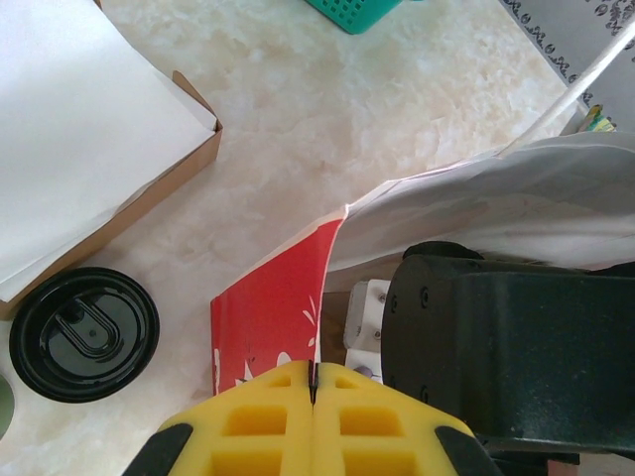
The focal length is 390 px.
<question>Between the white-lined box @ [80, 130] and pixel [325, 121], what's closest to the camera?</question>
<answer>The white-lined box @ [80, 130], I think.</answer>
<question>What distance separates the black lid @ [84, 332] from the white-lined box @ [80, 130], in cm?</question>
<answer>Around 14.5 centimetres, point to point.</answer>
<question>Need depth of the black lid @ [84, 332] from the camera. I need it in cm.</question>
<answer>Somewhere near 27.1 centimetres.</answer>
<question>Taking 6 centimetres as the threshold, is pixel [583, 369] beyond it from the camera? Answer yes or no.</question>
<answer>yes</answer>
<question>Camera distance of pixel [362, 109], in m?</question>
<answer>Its depth is about 0.418 metres.</answer>
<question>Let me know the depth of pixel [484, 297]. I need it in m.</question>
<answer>About 0.088 metres from the camera.</answer>
